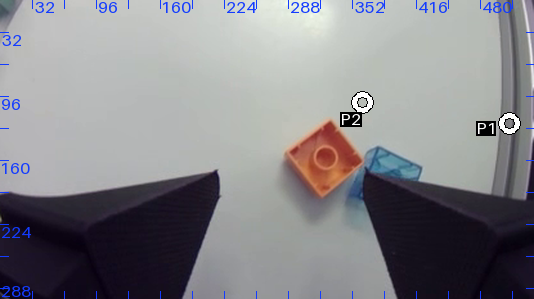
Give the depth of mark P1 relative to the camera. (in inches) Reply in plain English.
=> Somewhere near 6.6in.
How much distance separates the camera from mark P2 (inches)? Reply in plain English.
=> It's 7.1in away.
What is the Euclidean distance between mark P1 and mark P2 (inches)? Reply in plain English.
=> Just about 4.9in.
